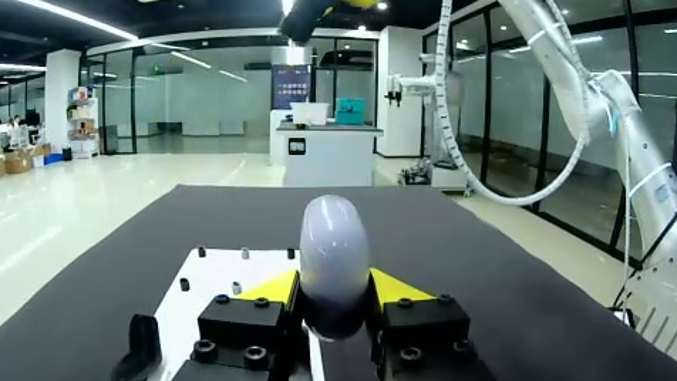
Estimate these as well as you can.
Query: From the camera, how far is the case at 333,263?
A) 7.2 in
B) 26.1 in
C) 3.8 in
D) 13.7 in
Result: C
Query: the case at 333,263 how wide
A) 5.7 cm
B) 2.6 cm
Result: B
